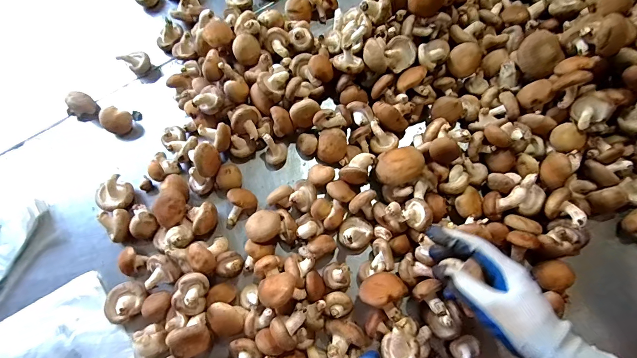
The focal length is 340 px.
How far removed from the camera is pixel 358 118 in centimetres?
49.9

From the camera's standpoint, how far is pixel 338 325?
0.399 metres

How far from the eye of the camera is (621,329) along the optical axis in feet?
1.505

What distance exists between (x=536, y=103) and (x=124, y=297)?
0.609 metres

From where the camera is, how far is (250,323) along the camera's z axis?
40.9 centimetres

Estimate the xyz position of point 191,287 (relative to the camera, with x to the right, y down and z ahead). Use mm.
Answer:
(-153, 131, 405)

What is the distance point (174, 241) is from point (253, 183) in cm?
13.4

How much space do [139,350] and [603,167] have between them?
0.627m

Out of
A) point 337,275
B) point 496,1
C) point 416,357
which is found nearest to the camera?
point 416,357

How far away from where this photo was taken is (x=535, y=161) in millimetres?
456

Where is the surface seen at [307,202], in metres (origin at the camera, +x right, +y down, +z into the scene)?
(-0.015, 0.032, 0.462)

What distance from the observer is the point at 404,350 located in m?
0.388

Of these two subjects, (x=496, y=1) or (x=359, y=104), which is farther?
(x=496, y=1)

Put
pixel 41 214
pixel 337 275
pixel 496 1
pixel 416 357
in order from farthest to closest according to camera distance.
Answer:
pixel 496 1
pixel 41 214
pixel 337 275
pixel 416 357

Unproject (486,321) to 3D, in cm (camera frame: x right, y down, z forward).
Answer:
(15.5, 13.2, 31.2)

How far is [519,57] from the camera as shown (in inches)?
19.17

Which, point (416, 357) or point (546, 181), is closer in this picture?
point (416, 357)

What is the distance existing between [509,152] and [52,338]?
637 mm

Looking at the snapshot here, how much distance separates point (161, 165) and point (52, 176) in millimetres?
176

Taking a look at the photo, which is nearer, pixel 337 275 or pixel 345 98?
pixel 337 275

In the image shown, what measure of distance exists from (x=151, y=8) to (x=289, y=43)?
0.950ft

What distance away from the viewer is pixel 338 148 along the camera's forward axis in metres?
0.482

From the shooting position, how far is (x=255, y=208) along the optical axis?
0.483 meters
